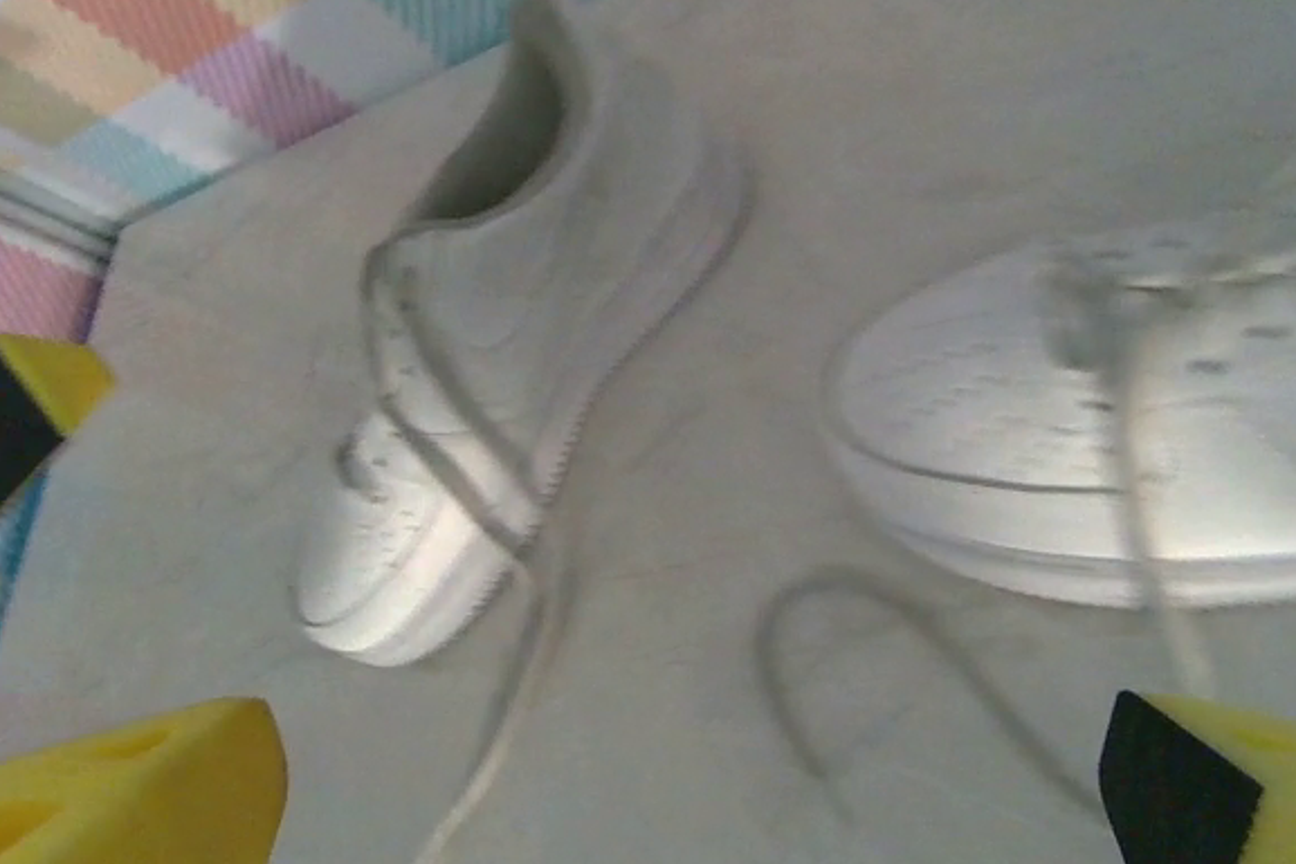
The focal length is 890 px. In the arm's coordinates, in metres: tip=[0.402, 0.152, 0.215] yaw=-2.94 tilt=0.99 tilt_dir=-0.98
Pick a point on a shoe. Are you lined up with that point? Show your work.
Shoe: at (587, 203)
Where the gripper would land if it went straight down: (1052, 781)
Error right in the picture ≈ -0.114 m
Error up in the picture ≈ 0.198 m
Picture right, in the arm's axes = (cos(yaw), sin(yaw)) = (cos(-2.94), sin(-2.94)) = (-0.980, -0.200)
Picture up, in the arm's axes = (-sin(yaw), cos(yaw)) = (0.200, -0.980)
Move = error right × picture right + error up × picture up = -0.114 × (-0.980, -0.200) + 0.198 × (0.200, -0.980) = (0.151, -0.171) m
Target = tip + move = (0.402, 0.152) + (0.151, -0.171) = (0.553, -0.019) m
Distance to move = √(0.151² + (-0.171)²) = 0.228 m
Lined up (within 0.02 m)? 0.228 ≥ 0.02, so no
